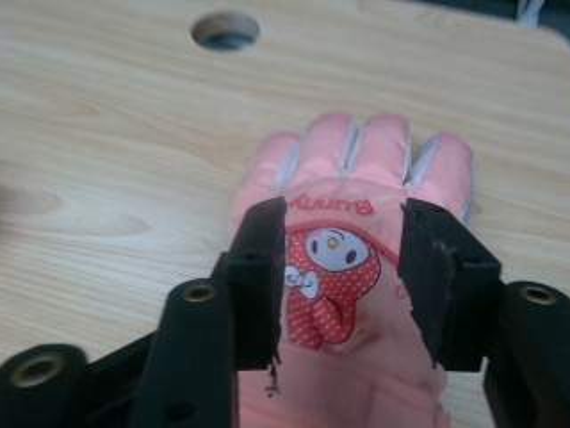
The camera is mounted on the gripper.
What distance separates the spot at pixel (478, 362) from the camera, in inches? around 3.0 inches
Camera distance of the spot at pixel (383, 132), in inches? around 7.3 inches
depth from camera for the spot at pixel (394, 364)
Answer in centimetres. around 12.7 centimetres
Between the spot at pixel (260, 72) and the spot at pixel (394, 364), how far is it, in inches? around 8.0 inches
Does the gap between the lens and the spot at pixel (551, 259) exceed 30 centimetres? no
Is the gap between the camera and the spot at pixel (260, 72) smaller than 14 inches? yes
